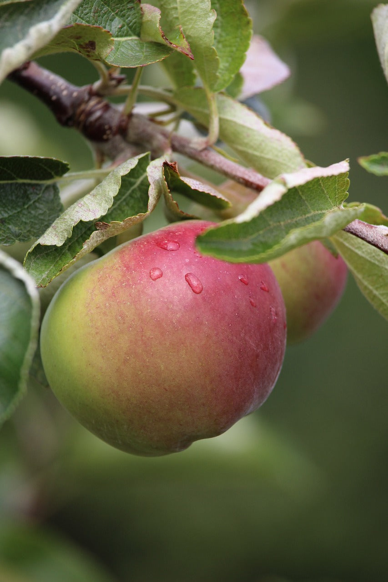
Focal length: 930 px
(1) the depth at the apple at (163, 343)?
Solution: 10.3 inches
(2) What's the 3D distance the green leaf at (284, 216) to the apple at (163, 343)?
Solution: 2.0 inches
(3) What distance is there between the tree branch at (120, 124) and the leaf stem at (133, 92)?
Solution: 0.5 inches
